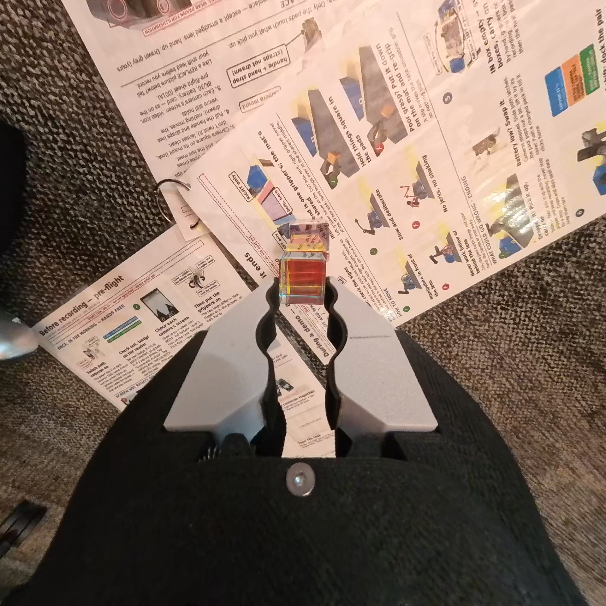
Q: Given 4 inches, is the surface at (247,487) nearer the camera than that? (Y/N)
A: Y
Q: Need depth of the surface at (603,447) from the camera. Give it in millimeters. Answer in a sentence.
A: The surface at (603,447) appears at a camera distance of 436 millimeters.
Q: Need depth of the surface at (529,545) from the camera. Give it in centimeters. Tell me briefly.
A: The surface at (529,545) sits 4.5 centimeters from the camera.
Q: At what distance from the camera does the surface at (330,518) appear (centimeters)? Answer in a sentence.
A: From where the picture was taken, the surface at (330,518) is about 4.5 centimeters away.
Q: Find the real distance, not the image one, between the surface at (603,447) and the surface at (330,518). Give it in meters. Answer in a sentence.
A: The actual distance between the surface at (603,447) and the surface at (330,518) is close to 0.677 meters.
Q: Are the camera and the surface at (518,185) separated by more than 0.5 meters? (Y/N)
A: N
